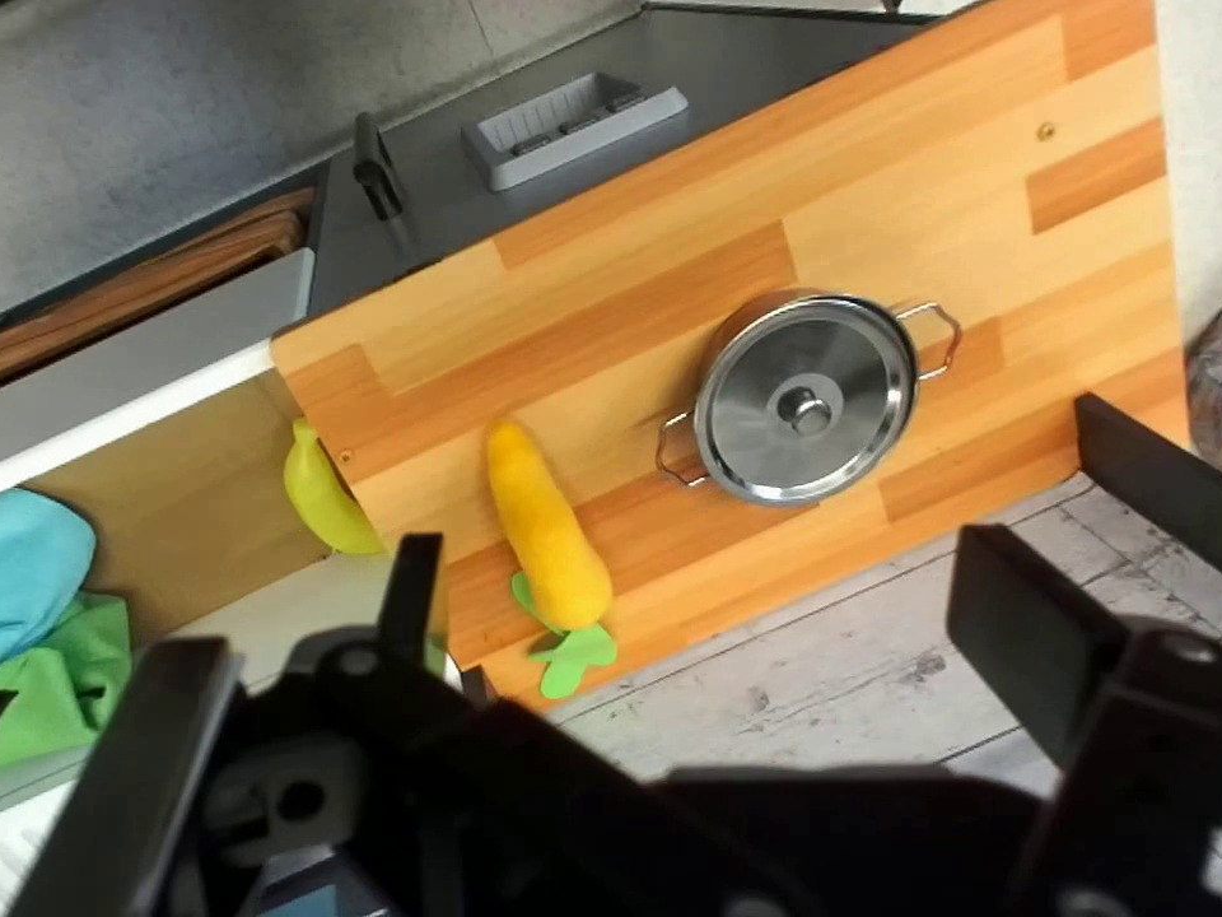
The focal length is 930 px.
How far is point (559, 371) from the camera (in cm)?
41.6
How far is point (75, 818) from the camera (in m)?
0.083
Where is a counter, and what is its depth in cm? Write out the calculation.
Pixel: (903, 190)
Endpoints: (370, 523), (1167, 185)
Span in pixels = √((1167 - 370)² + (523 - 185)²) = 866 px
Physical span ≈ 39.1 cm
Distance = focal length · physical span / span in pixels = 930 · 39.1 / 866 = 42.0 cm
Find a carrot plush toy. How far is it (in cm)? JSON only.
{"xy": [546, 543], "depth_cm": 41.3}
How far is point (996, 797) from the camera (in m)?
0.090
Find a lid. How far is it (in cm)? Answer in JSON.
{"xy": [805, 409], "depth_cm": 39.9}
